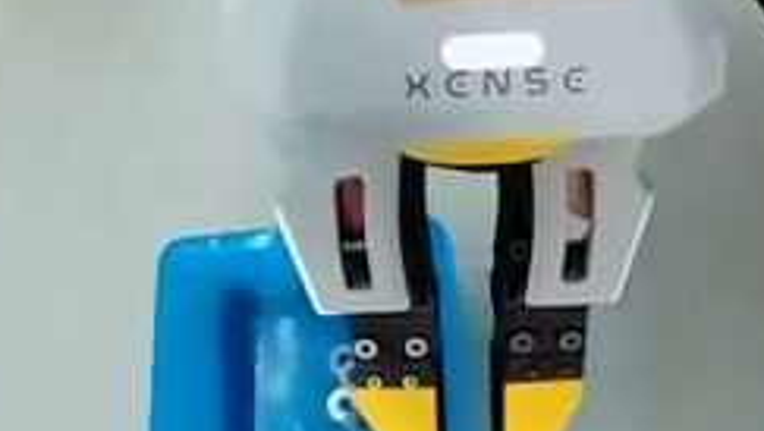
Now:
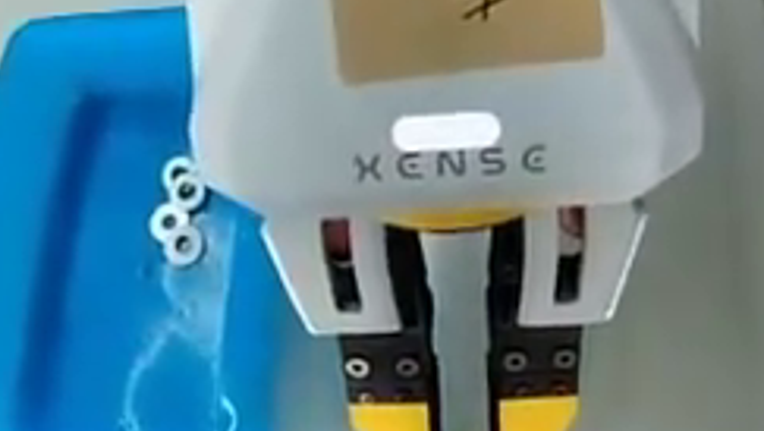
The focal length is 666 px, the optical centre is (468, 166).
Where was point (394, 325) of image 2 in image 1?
moved
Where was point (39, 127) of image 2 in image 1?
[198, 327]
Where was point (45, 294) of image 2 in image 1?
out of view
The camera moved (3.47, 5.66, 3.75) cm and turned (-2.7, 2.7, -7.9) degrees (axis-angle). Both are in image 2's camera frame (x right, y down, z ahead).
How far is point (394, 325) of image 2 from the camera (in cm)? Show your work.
Same point in image 1: it moved, so can't triangulate
Estimated depth ~ 15.3 cm
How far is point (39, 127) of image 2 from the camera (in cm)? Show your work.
Same point in image 1: (198, 327)
Lens distortion: too large to triangulate
Estimated depth ~ 23.0 cm
